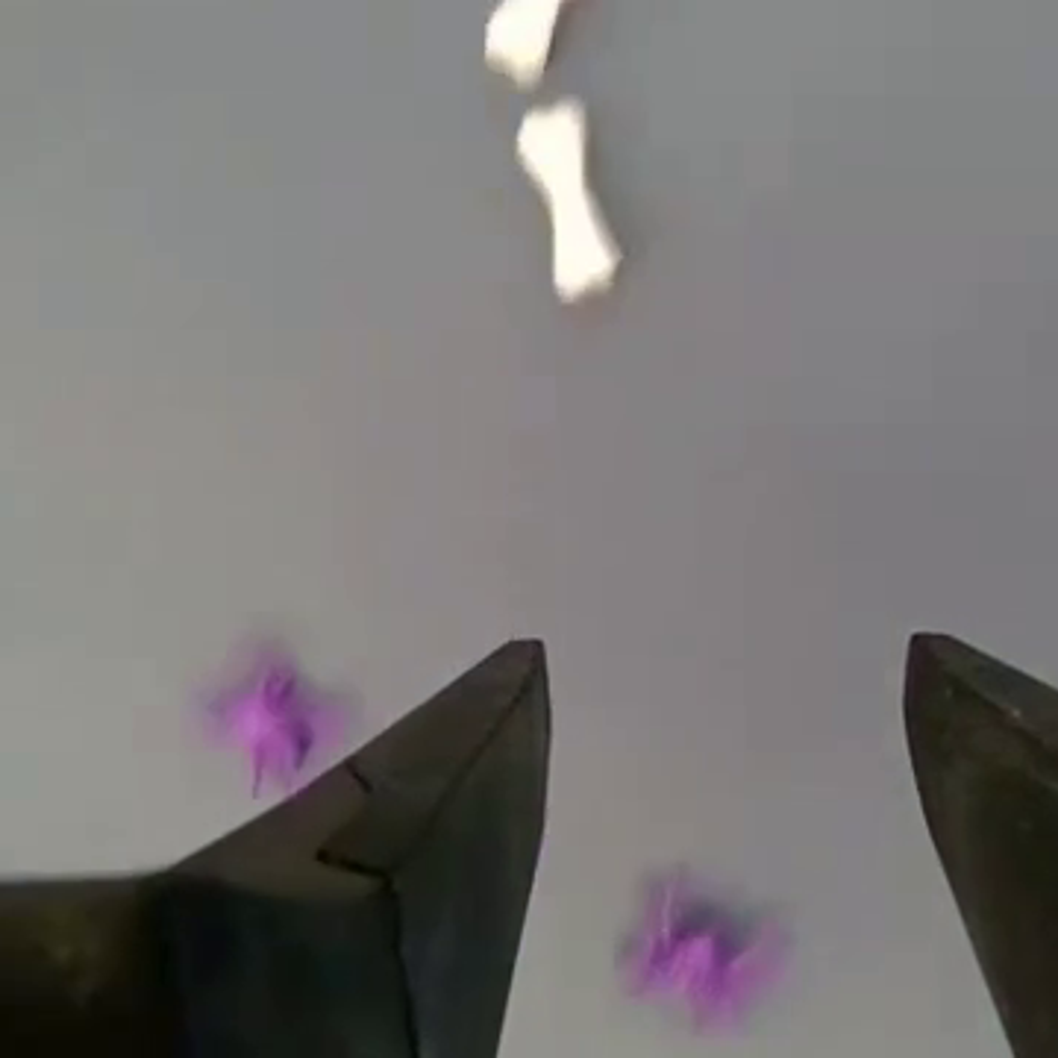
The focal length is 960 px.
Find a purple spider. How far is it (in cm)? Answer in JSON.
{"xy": [697, 956], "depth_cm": 17.4}
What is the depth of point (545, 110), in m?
0.139
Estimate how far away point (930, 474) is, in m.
0.141
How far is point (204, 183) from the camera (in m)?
0.155
